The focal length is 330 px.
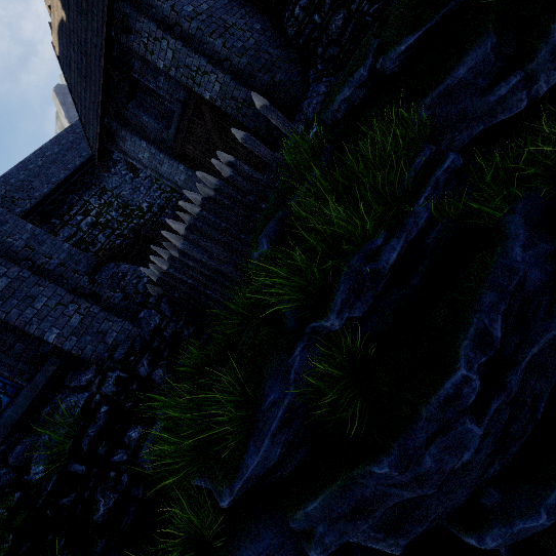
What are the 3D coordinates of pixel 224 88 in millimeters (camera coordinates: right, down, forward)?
(-1535, -5320, 8851)

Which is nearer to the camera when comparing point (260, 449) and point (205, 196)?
point (260, 449)

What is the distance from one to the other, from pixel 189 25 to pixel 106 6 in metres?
2.08

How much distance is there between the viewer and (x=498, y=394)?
374 cm

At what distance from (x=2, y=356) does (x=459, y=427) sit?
704cm

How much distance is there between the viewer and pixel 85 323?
21.2 feet

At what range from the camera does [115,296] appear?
714cm

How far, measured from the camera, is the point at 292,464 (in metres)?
4.20

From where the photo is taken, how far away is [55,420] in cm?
558

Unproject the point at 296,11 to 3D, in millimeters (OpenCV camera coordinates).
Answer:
(524, -7712, 9119)

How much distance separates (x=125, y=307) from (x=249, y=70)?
6877mm

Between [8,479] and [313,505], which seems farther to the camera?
[8,479]

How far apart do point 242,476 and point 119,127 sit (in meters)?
11.4

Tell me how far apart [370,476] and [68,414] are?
16.7ft

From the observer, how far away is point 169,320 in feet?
24.2

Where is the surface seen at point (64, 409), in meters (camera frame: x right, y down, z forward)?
(-3.58, 2.18, 5.41)

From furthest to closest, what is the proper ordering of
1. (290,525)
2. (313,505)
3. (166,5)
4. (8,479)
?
(166,5)
(8,479)
(290,525)
(313,505)

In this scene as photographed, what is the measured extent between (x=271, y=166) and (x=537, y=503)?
9.50 meters

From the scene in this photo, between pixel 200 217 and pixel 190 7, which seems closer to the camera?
pixel 200 217

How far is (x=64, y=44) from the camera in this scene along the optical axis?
10.3 meters

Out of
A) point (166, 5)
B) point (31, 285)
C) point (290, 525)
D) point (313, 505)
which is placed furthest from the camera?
point (166, 5)

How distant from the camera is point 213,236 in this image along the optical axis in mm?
6865

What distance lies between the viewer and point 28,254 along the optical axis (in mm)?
6616
